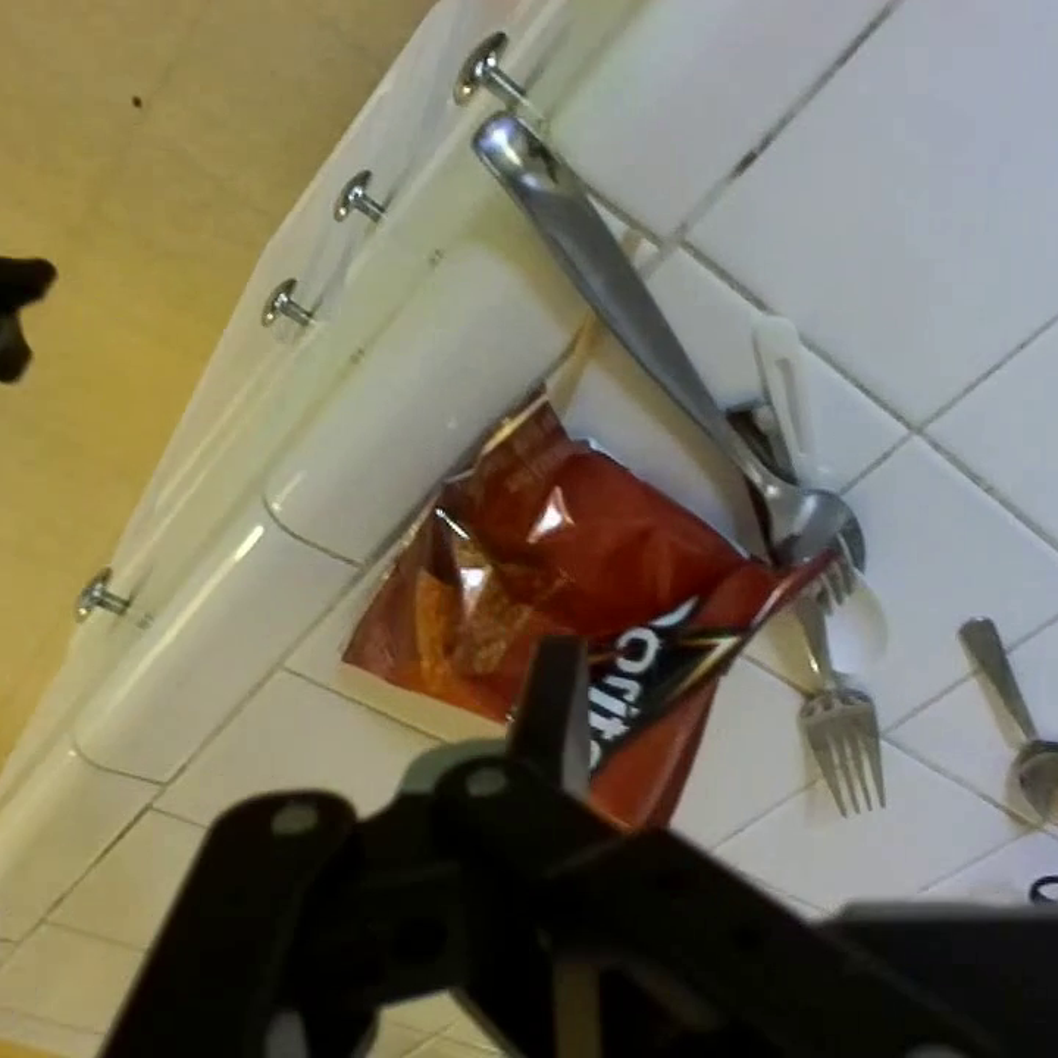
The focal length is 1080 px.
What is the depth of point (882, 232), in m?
0.299
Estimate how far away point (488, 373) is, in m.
0.317
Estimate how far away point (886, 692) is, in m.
0.433
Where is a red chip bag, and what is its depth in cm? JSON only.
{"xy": [556, 553], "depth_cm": 32.2}
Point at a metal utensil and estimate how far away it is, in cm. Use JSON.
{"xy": [1052, 773], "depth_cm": 46.0}
